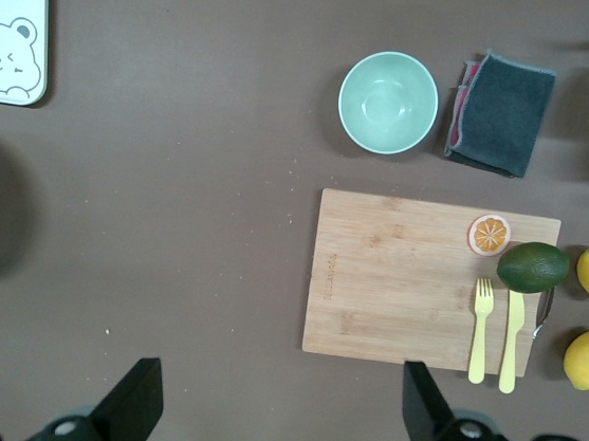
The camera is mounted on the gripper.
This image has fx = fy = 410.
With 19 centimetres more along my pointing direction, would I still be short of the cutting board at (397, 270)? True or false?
True
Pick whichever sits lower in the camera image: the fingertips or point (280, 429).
Point (280, 429)
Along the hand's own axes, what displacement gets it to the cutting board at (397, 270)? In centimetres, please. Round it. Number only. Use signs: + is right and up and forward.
+13, -5, +40
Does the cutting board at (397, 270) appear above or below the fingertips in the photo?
Above
